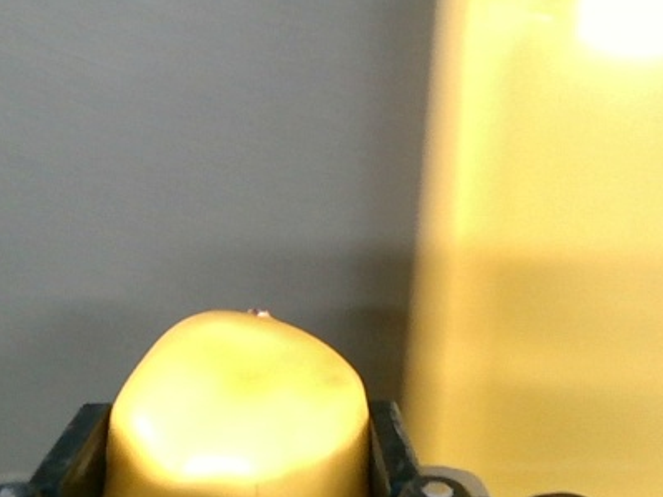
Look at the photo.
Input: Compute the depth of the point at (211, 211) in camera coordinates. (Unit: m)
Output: 0.235 m.
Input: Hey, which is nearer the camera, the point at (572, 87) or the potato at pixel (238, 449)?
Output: The potato at pixel (238, 449).
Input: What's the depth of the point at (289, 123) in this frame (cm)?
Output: 23.2 cm.
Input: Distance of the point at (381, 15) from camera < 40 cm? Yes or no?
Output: Yes.
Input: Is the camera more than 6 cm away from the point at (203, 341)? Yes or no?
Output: Yes.
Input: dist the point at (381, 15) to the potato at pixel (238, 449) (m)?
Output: 0.161 m.
